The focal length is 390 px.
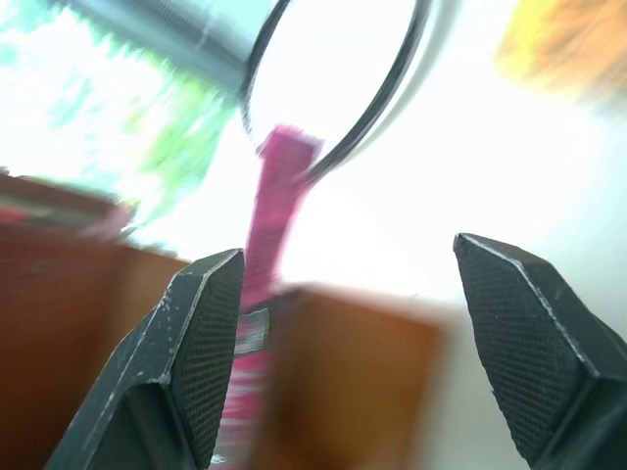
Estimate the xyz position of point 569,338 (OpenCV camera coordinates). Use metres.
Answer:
(0.040, 0.016, 0.060)

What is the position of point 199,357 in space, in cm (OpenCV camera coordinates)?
(-2.0, 2.2, 6.8)

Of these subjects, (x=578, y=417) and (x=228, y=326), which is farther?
(x=228, y=326)

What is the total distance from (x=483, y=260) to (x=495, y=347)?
0.063ft

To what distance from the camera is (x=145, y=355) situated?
6.1 cm

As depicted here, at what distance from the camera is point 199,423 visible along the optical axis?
6.7 cm

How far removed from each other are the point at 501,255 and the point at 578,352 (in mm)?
26

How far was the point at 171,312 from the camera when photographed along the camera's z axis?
67mm

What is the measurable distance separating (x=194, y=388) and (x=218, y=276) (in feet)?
0.075

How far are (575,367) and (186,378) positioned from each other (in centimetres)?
6.1

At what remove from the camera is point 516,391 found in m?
0.073

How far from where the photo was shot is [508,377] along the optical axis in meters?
0.076

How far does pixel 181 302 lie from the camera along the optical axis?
69 mm

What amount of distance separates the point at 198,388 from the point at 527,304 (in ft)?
0.200

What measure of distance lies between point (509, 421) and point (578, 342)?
2.7 centimetres

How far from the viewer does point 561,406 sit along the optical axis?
0.202 feet

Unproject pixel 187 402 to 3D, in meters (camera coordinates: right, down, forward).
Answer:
(-0.021, 0.028, 0.063)

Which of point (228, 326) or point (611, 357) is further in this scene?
point (228, 326)

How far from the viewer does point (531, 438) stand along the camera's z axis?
0.226 feet

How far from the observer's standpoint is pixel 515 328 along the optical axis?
73 mm
